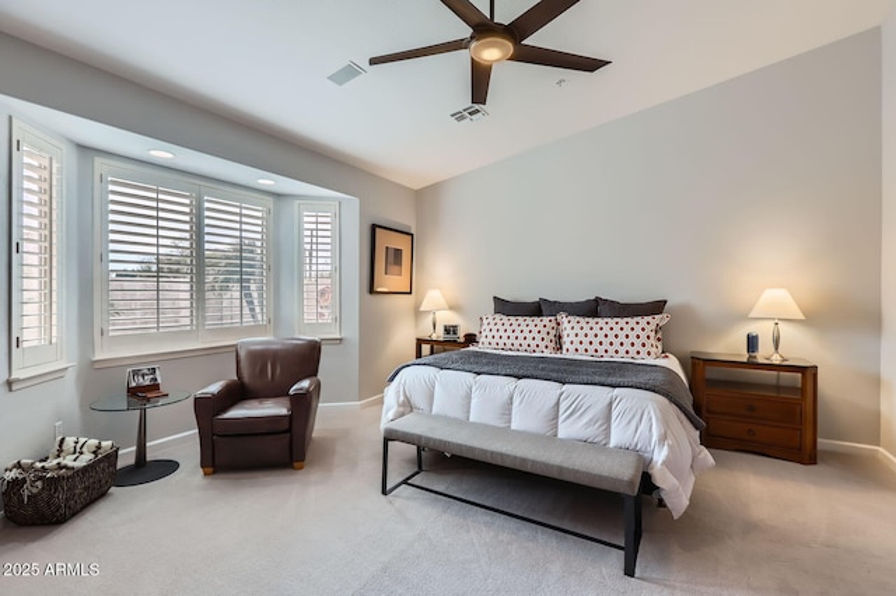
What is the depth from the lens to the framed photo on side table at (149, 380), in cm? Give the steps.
Edge pixels: (127, 392), (167, 392)
Real size across the line of sight ≈ 29.2 cm
Size in pixels = 167 - 127 = 40 px
Focal length ≈ 400 px
Depth = focal length · real size / size in pixels = 400 · 29.2 / 40 = 292.0 cm
